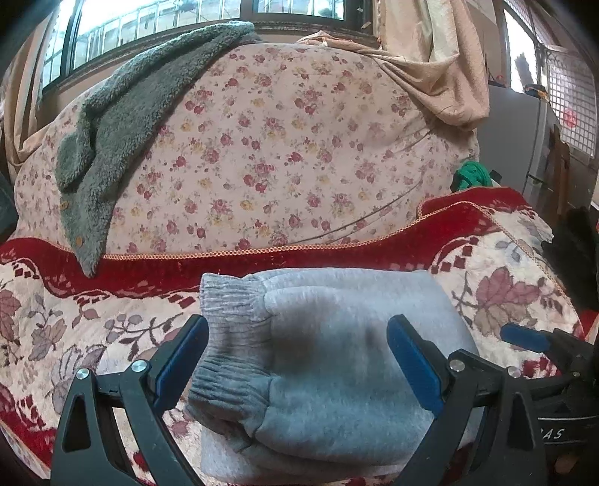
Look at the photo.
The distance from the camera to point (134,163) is 0.406 meters.
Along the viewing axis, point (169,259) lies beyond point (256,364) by 0.284 meters.
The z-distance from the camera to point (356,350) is 0.146 meters.
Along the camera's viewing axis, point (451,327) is 0.172 meters out.
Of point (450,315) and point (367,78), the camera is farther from point (367,78).
